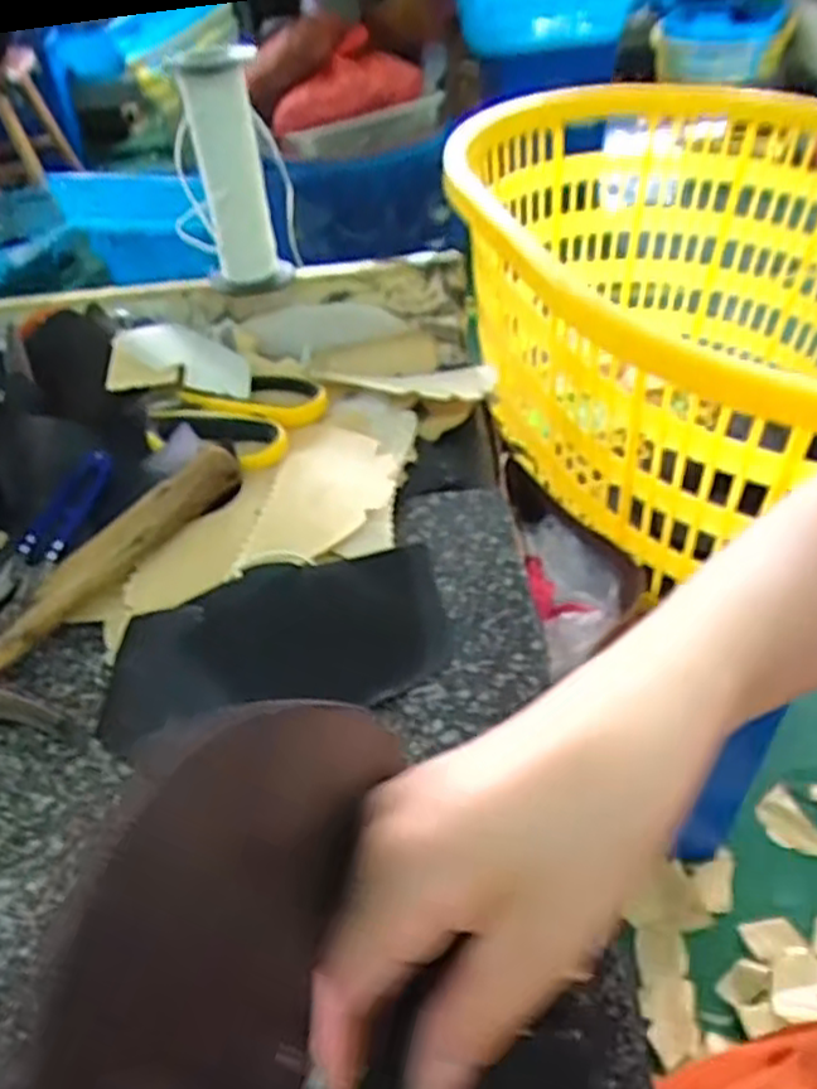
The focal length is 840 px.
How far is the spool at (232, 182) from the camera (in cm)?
55.7
